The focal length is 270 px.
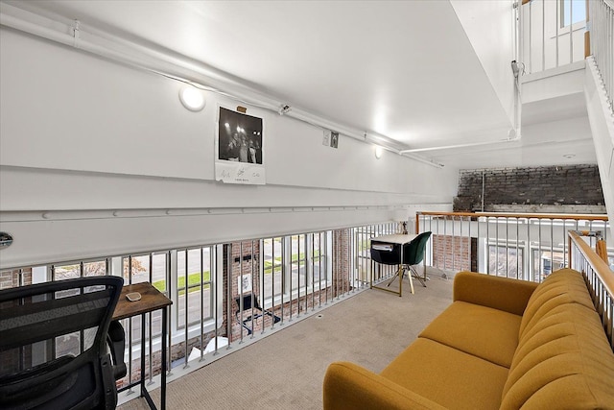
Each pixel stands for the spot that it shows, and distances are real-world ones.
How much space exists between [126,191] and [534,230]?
18.2ft

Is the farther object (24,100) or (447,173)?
(447,173)

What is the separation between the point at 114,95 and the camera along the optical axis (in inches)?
69.4

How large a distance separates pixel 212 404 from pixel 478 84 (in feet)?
10.6

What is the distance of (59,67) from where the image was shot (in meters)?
1.57

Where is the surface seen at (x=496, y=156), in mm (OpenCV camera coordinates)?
(3790, -979, 5438)

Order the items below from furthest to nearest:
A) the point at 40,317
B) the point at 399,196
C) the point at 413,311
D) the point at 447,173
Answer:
the point at 447,173 > the point at 399,196 > the point at 413,311 > the point at 40,317

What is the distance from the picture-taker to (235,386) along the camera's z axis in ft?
6.63

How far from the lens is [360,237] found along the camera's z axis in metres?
4.55

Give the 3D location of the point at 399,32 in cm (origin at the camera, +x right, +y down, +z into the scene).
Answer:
(56, -104, 163)

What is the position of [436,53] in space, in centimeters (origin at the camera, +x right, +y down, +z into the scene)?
(89, -104, 186)

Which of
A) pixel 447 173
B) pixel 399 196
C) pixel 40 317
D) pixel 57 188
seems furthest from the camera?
pixel 447 173

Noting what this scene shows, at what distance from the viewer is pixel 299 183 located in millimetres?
3047

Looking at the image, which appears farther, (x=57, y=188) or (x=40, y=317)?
(x=57, y=188)

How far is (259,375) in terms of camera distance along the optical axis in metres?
2.14

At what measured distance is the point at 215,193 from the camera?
2.35 metres

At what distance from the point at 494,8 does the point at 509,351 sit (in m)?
2.75

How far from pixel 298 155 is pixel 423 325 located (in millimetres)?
2346

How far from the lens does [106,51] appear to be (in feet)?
5.45

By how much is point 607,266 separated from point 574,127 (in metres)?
3.65

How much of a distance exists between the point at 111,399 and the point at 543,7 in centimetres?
629

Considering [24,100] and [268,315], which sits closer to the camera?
[24,100]

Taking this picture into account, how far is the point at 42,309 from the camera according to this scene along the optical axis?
3.61ft
